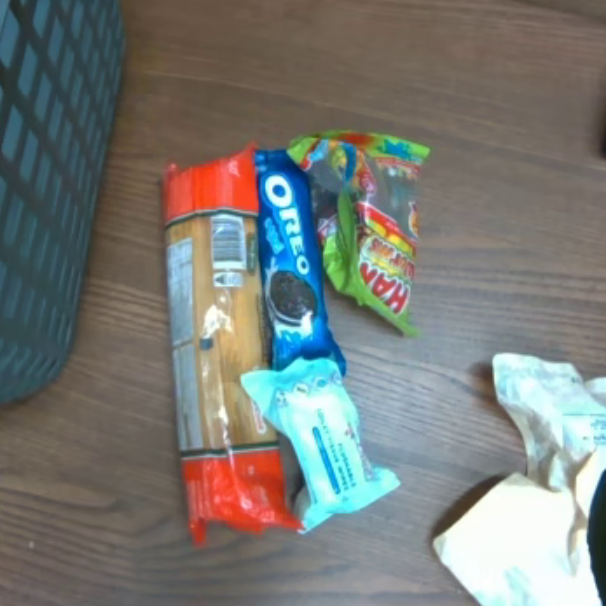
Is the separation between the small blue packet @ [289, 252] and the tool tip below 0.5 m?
yes
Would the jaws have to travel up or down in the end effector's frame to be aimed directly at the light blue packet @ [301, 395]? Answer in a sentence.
Move the gripper down.
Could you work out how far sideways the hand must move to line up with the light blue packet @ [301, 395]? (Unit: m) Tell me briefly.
0.012 m to the right, approximately.
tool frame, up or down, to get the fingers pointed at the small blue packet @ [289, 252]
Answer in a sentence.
The gripper should go down.
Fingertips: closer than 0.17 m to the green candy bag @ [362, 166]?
no
